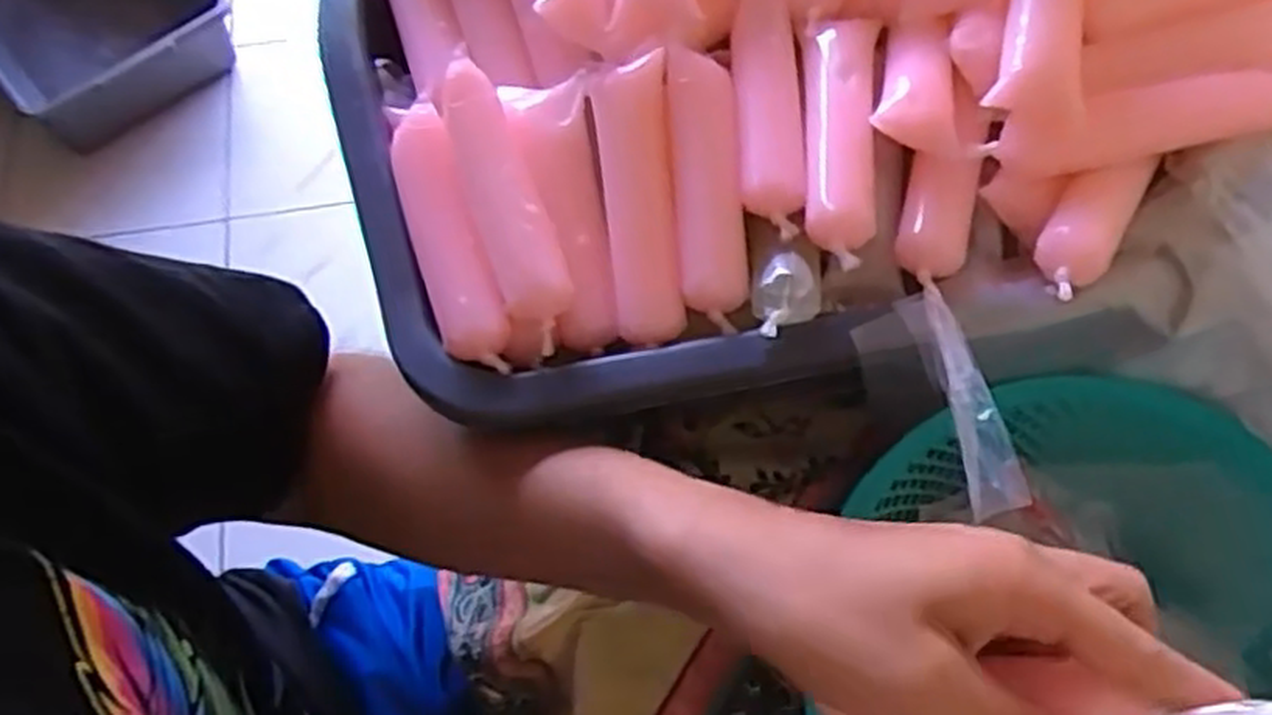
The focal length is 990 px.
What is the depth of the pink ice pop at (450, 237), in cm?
37.4
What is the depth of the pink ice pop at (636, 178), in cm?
38.9
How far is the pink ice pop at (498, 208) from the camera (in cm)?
37.2
